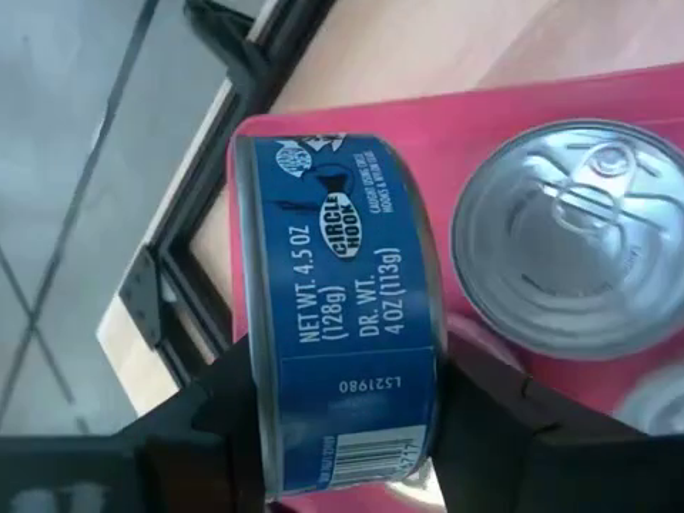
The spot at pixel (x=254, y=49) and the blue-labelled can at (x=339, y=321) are 23.3 cm apart.
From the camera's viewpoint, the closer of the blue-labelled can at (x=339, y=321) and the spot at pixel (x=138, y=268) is the blue-labelled can at (x=339, y=321).
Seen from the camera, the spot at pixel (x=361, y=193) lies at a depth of 8.7 cm.
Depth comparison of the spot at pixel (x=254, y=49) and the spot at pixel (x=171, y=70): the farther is the spot at pixel (x=171, y=70).
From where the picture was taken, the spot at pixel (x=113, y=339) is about 43.3 cm away.
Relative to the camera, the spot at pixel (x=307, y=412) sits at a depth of 7.9 cm.
